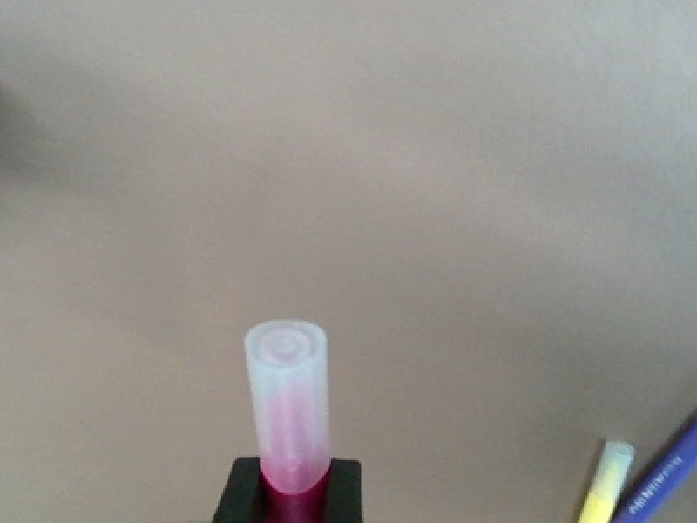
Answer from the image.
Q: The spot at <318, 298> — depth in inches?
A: 13.9 inches
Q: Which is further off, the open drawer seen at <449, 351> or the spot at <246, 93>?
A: not in the image
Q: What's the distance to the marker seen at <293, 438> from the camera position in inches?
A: 5.4 inches
